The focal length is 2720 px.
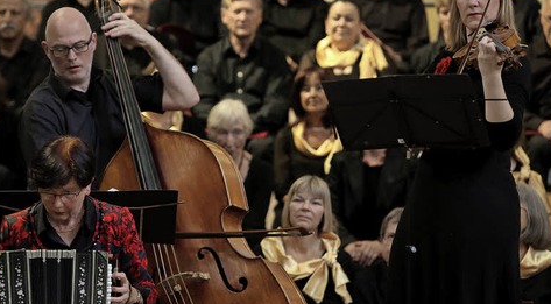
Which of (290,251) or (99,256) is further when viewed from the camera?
(290,251)

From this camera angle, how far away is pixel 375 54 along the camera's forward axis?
645 inches

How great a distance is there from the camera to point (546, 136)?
51.5 ft

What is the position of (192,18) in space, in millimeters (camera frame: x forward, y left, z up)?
(17820, 543, 879)

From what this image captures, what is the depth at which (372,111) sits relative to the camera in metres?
8.75

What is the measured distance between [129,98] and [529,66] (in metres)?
1.87

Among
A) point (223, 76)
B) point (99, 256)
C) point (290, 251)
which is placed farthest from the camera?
point (223, 76)

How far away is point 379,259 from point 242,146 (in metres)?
1.74

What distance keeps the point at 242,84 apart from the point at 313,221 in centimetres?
360

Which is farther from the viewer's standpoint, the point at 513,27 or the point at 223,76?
the point at 223,76

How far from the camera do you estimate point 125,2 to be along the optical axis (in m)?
16.3

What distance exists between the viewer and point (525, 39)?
16905 mm

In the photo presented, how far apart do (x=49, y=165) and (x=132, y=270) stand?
57 centimetres

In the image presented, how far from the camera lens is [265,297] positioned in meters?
9.94

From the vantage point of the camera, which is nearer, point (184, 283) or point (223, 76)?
point (184, 283)

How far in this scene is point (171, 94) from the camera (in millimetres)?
10675

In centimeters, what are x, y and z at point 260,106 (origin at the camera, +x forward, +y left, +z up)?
(1664, 9, 28)

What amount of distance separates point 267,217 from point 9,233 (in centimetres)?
725

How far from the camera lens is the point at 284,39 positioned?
58.3 ft

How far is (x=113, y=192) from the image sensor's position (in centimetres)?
935

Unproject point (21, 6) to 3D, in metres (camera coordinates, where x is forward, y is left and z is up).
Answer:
(17.40, 1.63, 0.93)

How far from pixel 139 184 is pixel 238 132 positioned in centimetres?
478

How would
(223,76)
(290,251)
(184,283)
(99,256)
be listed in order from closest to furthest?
1. (99,256)
2. (184,283)
3. (290,251)
4. (223,76)
